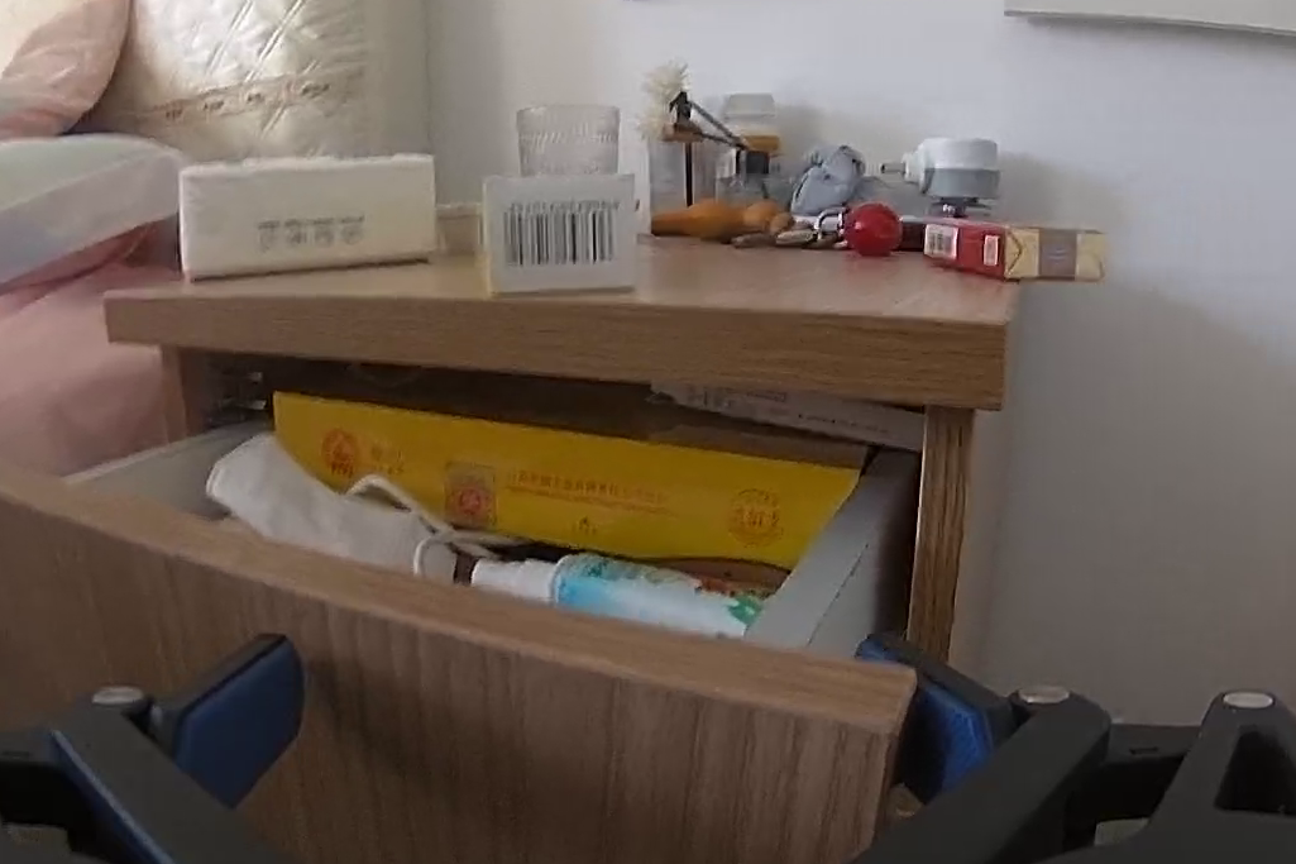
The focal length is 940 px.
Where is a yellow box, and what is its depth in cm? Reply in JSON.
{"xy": [618, 496], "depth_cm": 38.2}
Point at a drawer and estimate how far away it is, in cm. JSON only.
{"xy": [484, 746], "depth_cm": 12.5}
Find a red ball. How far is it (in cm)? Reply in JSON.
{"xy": [871, 228], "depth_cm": 48.0}
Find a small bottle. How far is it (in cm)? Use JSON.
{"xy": [583, 582], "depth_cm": 34.7}
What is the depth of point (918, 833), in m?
0.066
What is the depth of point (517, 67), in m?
0.797
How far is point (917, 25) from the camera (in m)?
0.640
